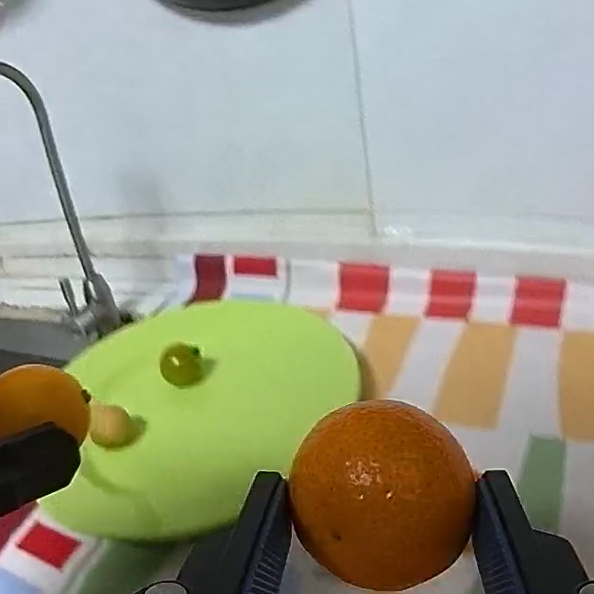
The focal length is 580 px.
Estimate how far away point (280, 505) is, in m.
0.107
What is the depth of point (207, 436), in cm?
33.0
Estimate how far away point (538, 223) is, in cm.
41.2
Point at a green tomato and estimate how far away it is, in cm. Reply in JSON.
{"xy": [180, 364], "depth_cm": 36.3}
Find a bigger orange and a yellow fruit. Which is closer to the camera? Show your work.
Bigger orange: at (380, 480), depth ≈ 10.4 cm
Yellow fruit: at (33, 395), depth ≈ 14.4 cm
Compare the depths: 10.4 < 14.4
Answer: bigger orange
